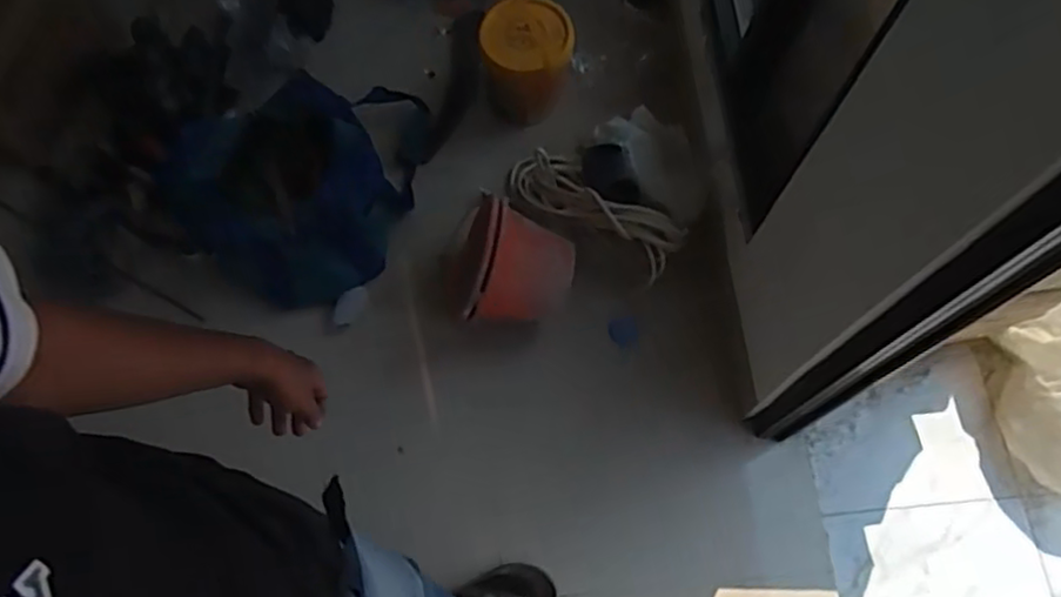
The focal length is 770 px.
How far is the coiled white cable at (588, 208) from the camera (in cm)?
157.5
